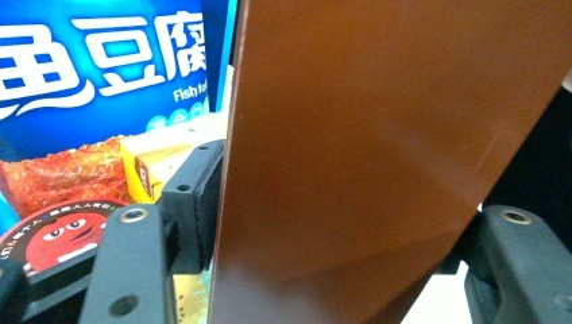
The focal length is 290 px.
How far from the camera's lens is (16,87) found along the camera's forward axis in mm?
117

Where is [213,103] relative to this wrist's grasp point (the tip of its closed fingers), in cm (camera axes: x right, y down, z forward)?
(-6.4, -4.6, 10.7)

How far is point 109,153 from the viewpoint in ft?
0.509

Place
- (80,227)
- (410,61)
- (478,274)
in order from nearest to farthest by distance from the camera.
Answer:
(410,61) < (478,274) < (80,227)

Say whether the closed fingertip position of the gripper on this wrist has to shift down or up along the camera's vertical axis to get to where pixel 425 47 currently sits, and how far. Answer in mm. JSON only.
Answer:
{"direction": "up", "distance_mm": 21}

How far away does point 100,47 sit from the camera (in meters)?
0.141

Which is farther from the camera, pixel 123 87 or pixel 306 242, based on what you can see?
pixel 123 87

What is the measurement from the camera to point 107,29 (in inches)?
5.63

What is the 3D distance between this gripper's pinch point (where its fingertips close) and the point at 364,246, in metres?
0.043

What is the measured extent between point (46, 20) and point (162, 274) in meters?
0.130

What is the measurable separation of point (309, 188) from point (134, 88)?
0.136 meters

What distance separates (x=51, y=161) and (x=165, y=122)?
6.0cm

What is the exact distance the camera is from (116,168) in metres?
0.160

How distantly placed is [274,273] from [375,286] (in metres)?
0.029

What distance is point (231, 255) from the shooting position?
7.6 centimetres

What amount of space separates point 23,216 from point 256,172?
0.515ft

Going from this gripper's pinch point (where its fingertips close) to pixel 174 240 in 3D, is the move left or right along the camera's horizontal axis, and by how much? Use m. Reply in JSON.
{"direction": "left", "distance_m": 0.038}

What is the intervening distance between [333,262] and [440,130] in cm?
4.2

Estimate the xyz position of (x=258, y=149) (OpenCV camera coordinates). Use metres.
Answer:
(-0.006, -0.003, 0.060)

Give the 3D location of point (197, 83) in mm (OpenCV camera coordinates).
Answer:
(-58, -52, 191)

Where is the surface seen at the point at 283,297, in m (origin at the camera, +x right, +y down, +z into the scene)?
(-0.001, 0.040, 0.085)

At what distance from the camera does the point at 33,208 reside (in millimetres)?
148

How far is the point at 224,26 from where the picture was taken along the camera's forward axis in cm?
19.5

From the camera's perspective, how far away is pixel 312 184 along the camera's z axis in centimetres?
6.4

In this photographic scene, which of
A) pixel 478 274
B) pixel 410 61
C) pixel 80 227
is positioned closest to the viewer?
pixel 410 61

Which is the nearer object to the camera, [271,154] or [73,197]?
[271,154]

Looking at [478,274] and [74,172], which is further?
[74,172]
